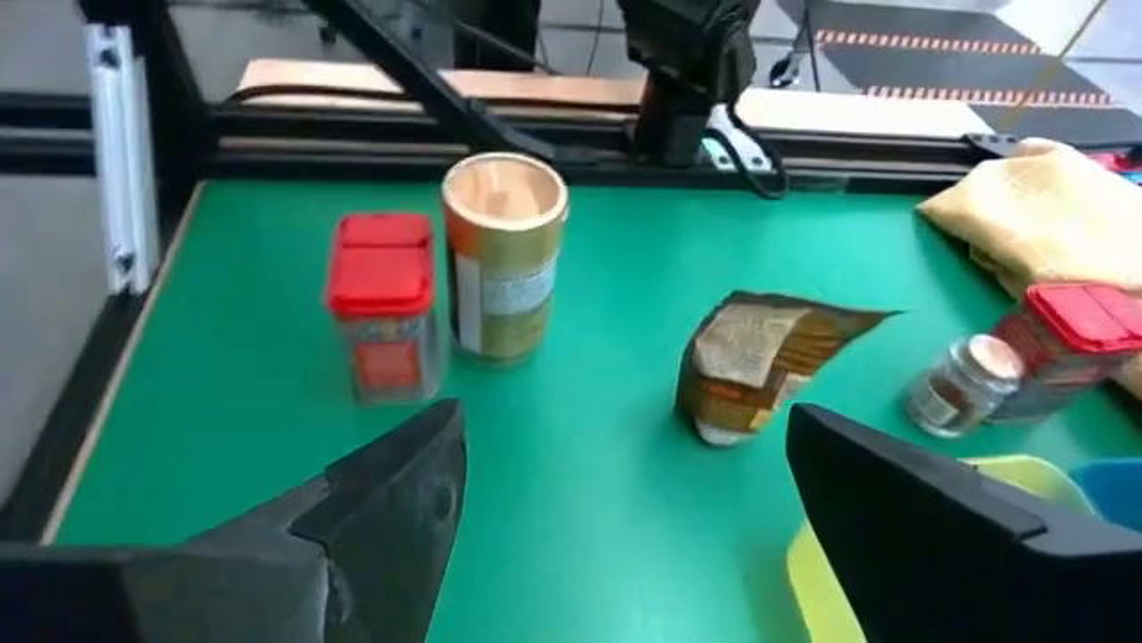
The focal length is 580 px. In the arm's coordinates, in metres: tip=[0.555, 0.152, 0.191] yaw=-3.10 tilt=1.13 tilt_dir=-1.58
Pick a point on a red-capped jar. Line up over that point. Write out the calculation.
Red-capped jar: pixel (379, 304)
Going straight down, the gripper lands: below the image
Gap right in the image ~ -0.095 m
Gap up in the image ~ 0.132 m
Image right, in the arm's axes = (cos(yaw), sin(yaw)) = (cos(-3.10), sin(-3.10)) = (-0.999, -0.042)
Image up, in the arm's axes = (-sin(yaw), cos(yaw)) = (0.042, -0.999)
Move = gap right * image right + gap up * image up = -0.095 * (-0.999, -0.042) + 0.132 * (0.042, -0.999) = (0.100, -0.128) m
Goal = tip + move = (0.555, 0.152) + (0.100, -0.128) = (0.655, 0.024) m
Length of the move = sqrt(0.100**2 + (-0.128)**2) = 0.162 m
Lined up before moving (within 0.02 m)? 0.162 >= 0.02, so no
